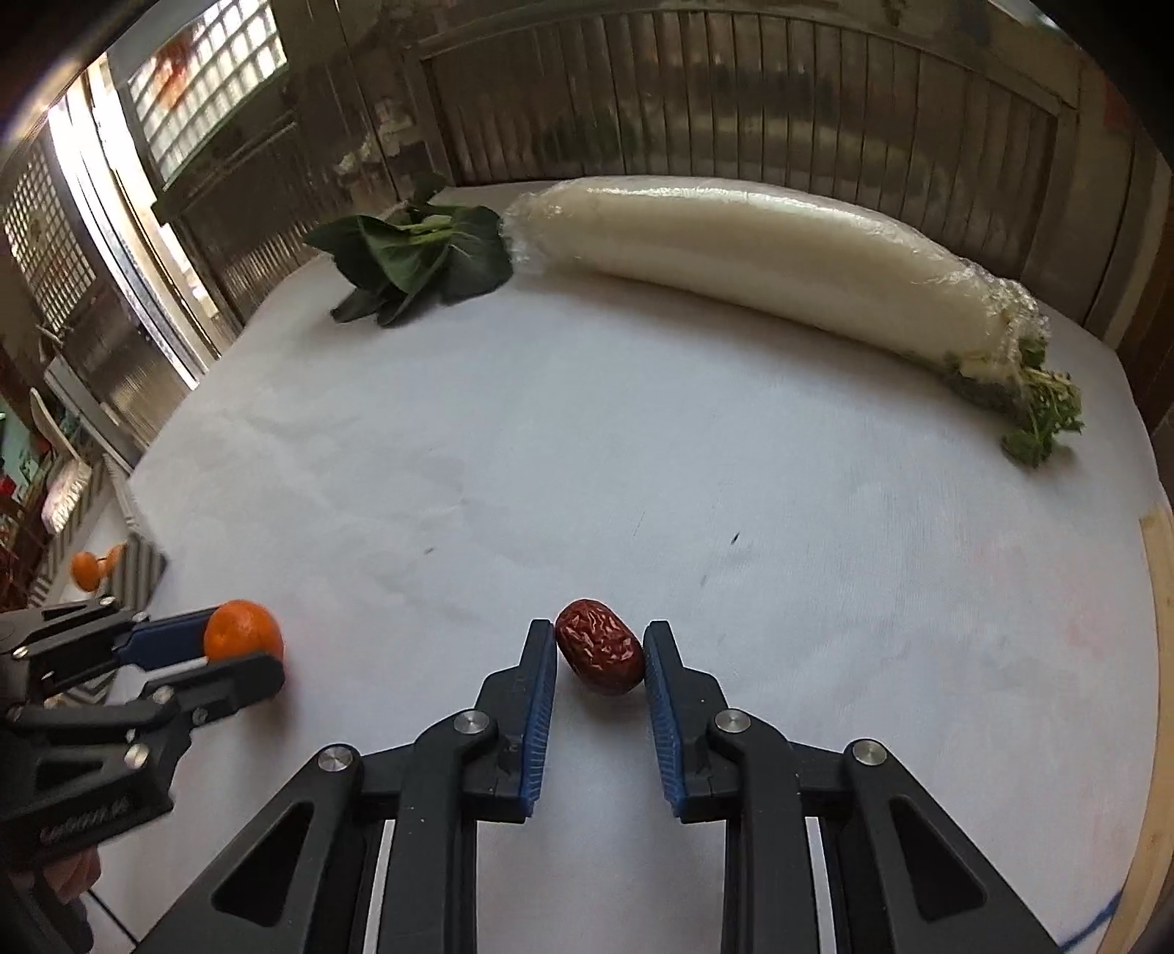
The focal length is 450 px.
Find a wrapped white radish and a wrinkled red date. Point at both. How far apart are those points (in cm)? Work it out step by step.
Wrapped white radish: pixel (763, 251), depth ≈ 17.2 cm
Wrinkled red date: pixel (602, 657), depth ≈ 11.2 cm
Gap in the image plane ≈ 17.7 cm
Depth gap = 17.2 − 11.2 = 6.0 cm
Straight-line distance = √(gap in the image plane² + depth gap²) = √(17.7² + 6.0²) = 18.7 cm
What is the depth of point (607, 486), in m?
0.166
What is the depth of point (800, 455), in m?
0.160
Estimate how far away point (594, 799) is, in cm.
11.1
